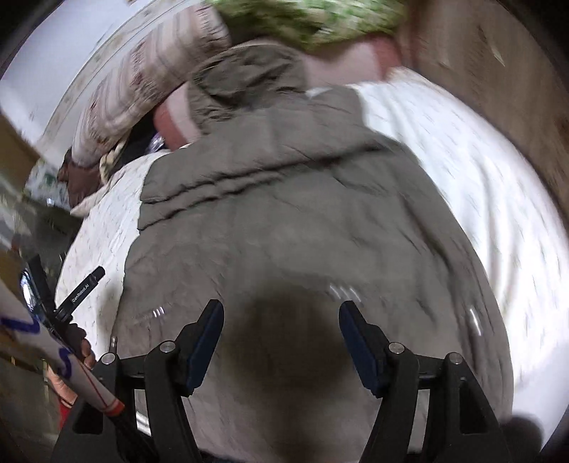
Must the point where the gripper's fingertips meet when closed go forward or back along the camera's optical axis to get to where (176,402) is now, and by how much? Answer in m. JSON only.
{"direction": "back", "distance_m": 0.083}

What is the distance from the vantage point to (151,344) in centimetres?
24.1

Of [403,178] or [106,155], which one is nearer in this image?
[403,178]

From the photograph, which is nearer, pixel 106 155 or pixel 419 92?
pixel 419 92

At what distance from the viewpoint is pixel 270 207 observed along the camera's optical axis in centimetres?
27.0

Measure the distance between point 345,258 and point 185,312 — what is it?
0.205 metres

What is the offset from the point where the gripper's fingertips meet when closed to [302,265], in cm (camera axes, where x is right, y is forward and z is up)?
(2.1, 9.5, 1.4)

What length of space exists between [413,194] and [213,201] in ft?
0.907

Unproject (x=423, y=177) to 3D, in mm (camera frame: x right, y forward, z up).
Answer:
(161, 199, 74)

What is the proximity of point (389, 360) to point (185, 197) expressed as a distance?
14.21 inches

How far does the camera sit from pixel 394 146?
0.236 m

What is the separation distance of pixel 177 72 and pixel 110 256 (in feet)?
1.833

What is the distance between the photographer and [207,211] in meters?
0.314

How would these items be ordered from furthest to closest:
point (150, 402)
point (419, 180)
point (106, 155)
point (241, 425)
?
point (106, 155)
point (419, 180)
point (241, 425)
point (150, 402)

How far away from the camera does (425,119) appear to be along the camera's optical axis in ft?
0.956

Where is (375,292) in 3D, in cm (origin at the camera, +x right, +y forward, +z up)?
(8.6, 18.2, -4.4)

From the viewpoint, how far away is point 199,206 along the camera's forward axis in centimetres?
32.8

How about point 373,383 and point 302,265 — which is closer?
point 373,383

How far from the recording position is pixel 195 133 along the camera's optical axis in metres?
0.589

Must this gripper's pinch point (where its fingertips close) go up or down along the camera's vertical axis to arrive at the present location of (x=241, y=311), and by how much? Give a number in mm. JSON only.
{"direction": "down", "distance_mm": 35}

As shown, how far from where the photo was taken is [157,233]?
13.31 inches

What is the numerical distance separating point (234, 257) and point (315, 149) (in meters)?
0.177

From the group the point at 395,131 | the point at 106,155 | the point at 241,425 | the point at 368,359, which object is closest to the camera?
the point at 368,359

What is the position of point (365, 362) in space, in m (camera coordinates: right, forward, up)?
(0.033, 0.072, -0.046)

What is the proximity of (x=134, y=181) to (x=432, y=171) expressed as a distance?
0.790 meters

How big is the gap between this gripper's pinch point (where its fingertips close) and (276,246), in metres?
0.121

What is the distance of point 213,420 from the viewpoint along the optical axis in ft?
0.543
